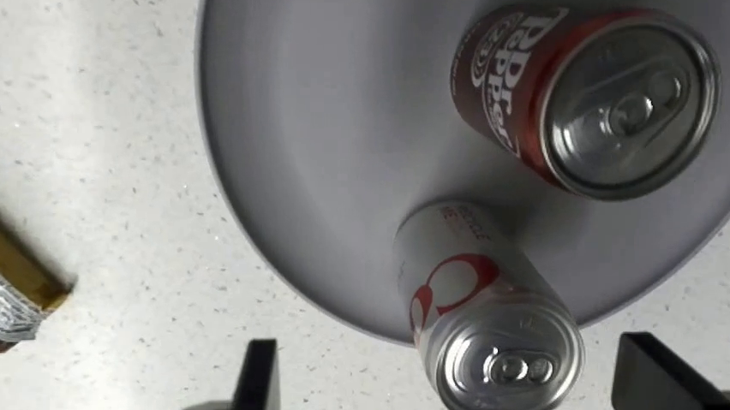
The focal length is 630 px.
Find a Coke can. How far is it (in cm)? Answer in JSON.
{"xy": [490, 318], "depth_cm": 21.5}
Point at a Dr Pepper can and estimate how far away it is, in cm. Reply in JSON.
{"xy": [585, 103], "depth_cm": 18.2}
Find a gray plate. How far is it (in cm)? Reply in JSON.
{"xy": [307, 144], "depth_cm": 28.6}
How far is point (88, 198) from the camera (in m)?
0.293
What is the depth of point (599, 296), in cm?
32.4
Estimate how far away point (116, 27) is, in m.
0.262
